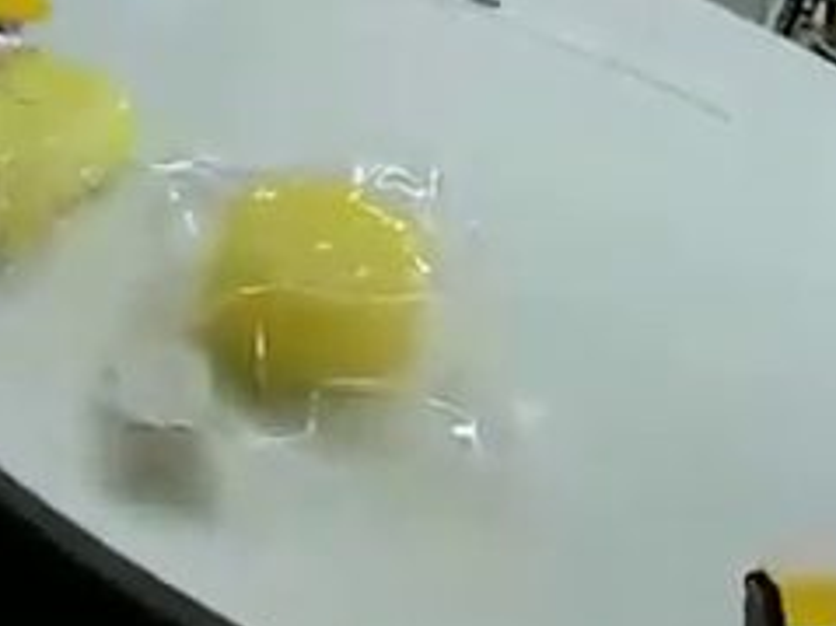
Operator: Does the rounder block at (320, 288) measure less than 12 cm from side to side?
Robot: Yep.
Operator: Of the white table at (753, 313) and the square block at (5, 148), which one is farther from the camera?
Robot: The white table.
